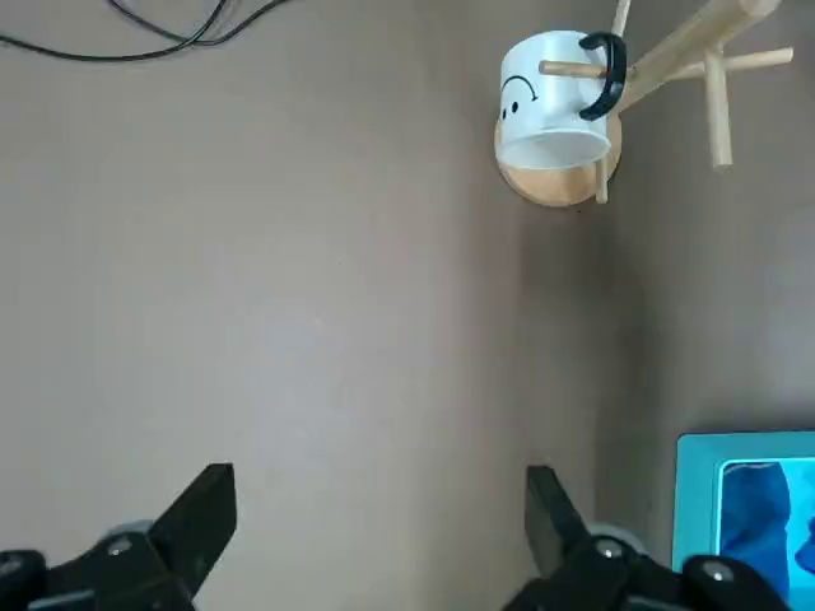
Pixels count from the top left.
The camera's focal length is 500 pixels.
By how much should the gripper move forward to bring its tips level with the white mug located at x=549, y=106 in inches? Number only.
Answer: 9.8
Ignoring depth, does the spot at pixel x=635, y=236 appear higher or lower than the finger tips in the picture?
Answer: higher
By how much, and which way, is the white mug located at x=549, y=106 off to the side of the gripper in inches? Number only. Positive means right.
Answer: +4.4
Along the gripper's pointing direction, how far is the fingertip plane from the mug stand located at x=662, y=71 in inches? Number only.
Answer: 8.3
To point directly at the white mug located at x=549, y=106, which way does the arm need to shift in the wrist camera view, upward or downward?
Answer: up
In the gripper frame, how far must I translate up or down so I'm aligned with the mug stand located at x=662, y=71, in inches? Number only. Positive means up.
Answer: +7.6
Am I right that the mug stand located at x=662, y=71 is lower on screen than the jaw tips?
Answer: no
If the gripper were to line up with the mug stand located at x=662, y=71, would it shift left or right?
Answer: right
